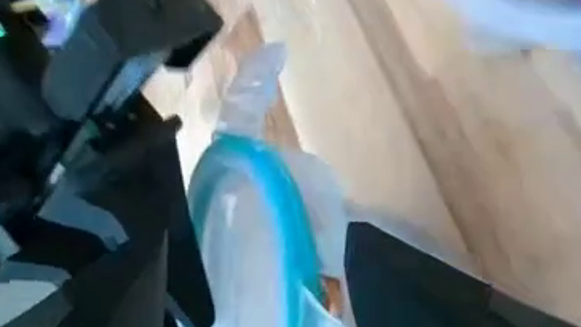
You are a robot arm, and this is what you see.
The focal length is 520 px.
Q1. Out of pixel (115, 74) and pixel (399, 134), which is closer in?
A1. pixel (115, 74)

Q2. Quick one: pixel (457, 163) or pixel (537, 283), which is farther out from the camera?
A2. pixel (457, 163)

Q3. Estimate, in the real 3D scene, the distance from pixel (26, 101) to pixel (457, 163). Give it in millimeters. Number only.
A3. 177

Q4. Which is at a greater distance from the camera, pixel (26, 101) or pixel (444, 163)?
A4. pixel (444, 163)

